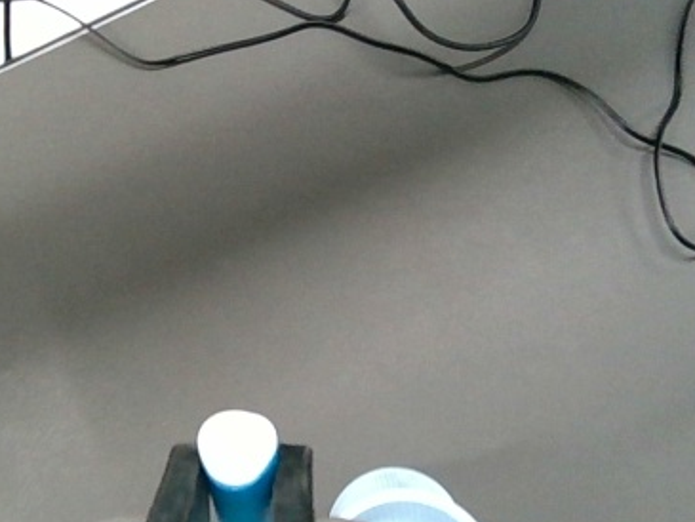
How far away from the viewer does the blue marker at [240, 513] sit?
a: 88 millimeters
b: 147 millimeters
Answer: b
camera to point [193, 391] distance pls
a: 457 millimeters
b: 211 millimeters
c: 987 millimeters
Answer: a
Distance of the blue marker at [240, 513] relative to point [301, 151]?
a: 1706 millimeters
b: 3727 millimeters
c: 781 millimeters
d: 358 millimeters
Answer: d
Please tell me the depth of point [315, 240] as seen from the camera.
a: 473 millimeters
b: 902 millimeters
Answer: a
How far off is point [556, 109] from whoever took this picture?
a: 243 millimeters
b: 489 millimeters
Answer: b
